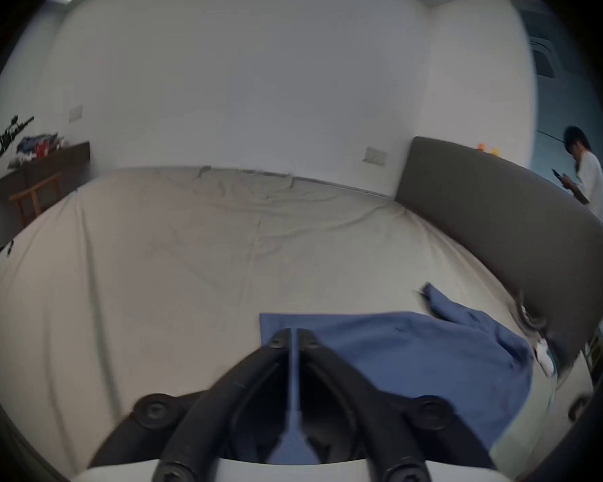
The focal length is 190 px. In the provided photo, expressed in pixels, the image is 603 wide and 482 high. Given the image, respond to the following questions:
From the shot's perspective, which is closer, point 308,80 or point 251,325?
point 251,325

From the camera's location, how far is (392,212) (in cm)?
95.5

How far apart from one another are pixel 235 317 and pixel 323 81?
1218 millimetres

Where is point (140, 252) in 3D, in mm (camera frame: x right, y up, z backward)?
(-340, -22, -321)

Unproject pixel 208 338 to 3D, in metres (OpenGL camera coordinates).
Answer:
(-0.125, -0.132, -0.221)

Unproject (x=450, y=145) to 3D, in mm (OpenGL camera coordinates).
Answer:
(855, 548, -818)

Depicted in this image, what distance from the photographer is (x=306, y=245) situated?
0.49m

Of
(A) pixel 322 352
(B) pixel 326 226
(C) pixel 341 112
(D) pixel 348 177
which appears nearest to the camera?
(A) pixel 322 352

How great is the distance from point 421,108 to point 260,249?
1455 millimetres

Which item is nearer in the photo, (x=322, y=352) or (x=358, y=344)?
(x=322, y=352)

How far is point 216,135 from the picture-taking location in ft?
3.07

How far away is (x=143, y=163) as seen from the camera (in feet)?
2.92

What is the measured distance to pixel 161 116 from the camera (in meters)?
0.78

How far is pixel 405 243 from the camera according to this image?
640 mm

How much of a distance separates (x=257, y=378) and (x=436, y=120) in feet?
5.00

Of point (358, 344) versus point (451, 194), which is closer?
point (358, 344)

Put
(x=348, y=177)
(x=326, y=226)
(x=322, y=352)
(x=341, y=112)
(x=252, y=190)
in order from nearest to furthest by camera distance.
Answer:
(x=322, y=352)
(x=326, y=226)
(x=252, y=190)
(x=341, y=112)
(x=348, y=177)

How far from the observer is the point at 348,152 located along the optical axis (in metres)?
1.13

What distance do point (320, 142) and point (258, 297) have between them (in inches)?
40.92

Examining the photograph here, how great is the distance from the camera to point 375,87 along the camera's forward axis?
915 mm

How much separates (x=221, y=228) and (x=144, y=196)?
1.309ft

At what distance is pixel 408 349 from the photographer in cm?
26.5

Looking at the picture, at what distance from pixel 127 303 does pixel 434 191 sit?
1366mm
